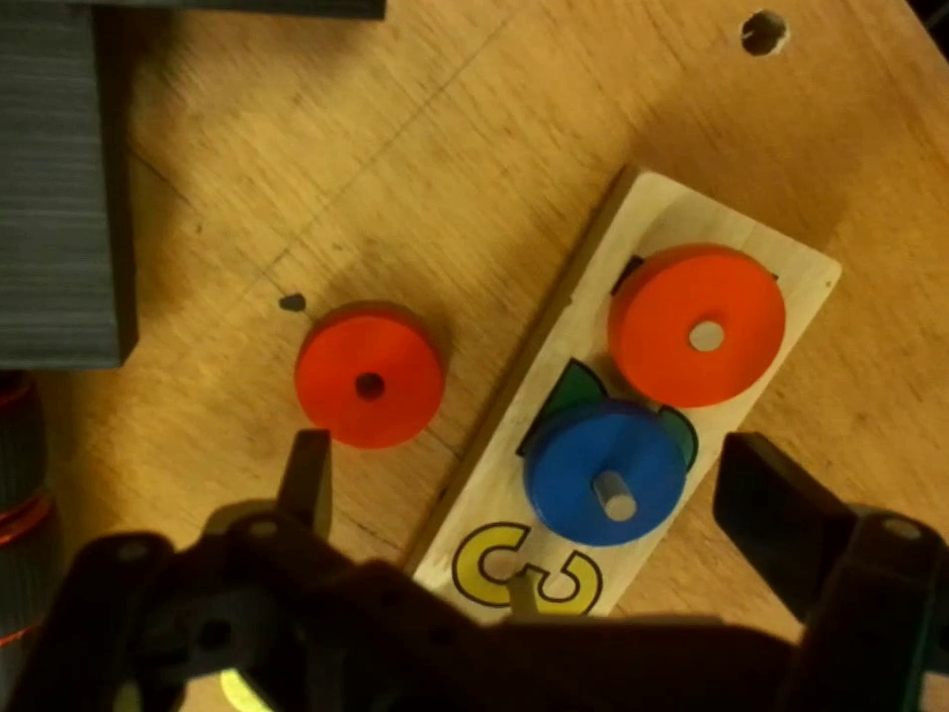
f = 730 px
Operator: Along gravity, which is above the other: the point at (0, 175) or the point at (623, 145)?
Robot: the point at (0, 175)
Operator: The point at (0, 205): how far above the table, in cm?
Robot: 3.6 cm
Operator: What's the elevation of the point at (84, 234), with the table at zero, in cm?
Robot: 3.4 cm
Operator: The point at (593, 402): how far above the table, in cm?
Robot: 1.5 cm
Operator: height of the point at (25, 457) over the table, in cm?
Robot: 3.6 cm
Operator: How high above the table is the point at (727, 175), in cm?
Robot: 0.0 cm
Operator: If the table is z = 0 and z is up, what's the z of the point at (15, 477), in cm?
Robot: 3.9 cm
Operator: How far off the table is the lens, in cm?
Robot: 17.2 cm
